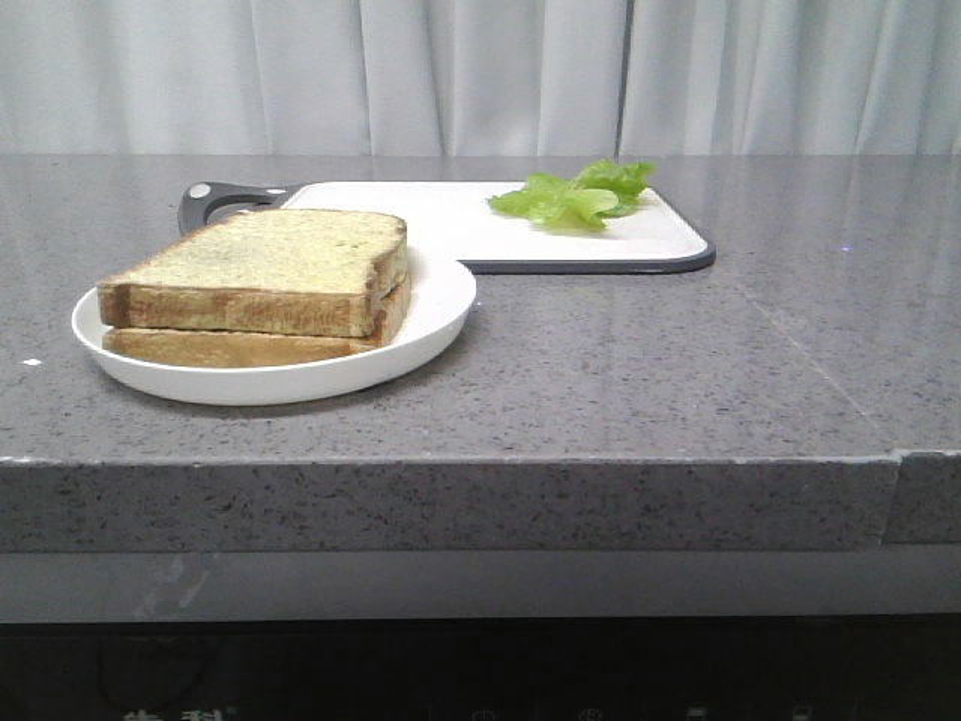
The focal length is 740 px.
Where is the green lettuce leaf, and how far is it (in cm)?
(605, 185), 55.3 cm
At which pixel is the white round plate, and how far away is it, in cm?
(442, 295), 39.8 cm
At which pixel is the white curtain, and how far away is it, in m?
(80, 78), 0.818 m
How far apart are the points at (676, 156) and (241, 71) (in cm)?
49.8
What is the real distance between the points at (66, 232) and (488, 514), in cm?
81.3
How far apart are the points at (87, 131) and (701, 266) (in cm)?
72.4
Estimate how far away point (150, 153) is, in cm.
85.7
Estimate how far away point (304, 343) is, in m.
0.300
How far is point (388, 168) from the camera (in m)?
0.848
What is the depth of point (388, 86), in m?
0.808
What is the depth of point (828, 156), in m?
0.864
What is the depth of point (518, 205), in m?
0.540
